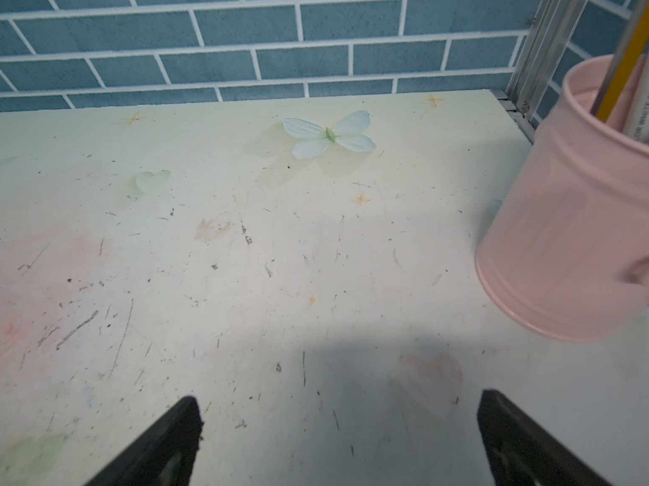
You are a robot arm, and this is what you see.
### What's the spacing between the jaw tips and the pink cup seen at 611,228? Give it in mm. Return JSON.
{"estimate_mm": 130}

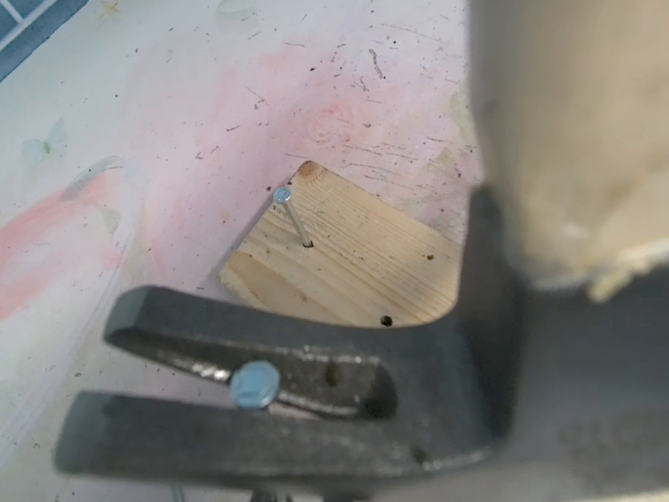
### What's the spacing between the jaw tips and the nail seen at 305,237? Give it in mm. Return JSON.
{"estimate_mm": 129}

